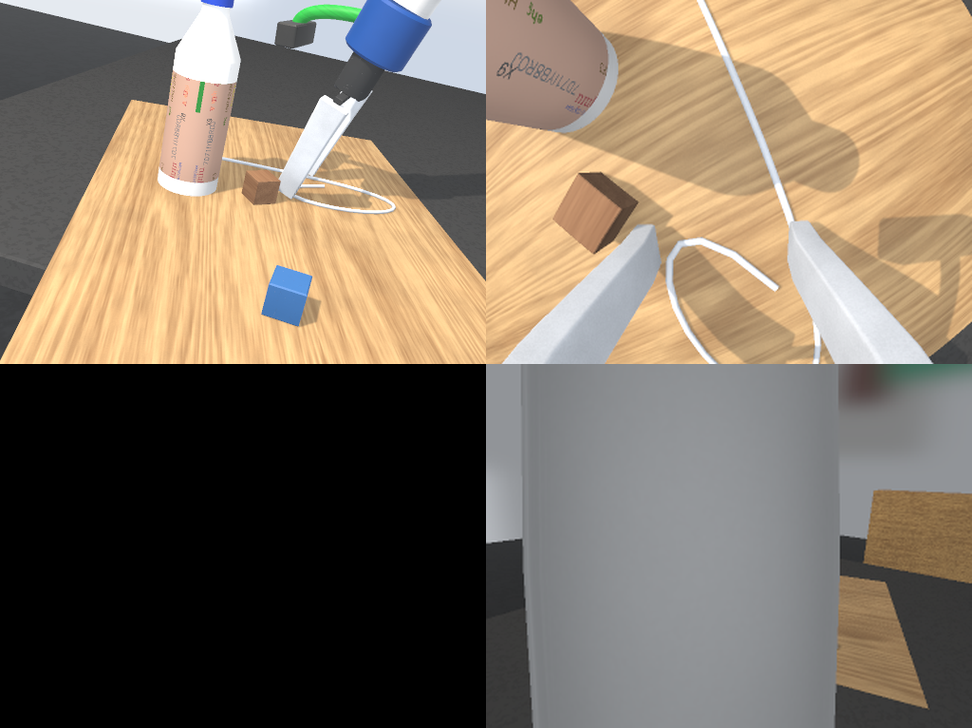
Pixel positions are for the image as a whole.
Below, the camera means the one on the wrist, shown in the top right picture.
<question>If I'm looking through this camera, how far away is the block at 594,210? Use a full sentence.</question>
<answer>The z-distance from the camera to the block at 594,210 is 12.3 centimetres.</answer>
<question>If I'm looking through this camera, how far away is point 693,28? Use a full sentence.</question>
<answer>The z-distance from the camera to point 693,28 is 14.5 centimetres.</answer>
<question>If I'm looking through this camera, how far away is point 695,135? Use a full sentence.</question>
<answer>The z-distance from the camera to point 695,135 is 14.8 centimetres.</answer>
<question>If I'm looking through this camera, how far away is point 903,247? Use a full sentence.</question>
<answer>The z-distance from the camera to point 903,247 is 15.2 centimetres.</answer>
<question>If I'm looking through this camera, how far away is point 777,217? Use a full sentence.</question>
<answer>The z-distance from the camera to point 777,217 is 15.1 centimetres.</answer>
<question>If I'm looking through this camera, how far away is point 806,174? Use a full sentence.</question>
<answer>The z-distance from the camera to point 806,174 is 15.0 centimetres.</answer>
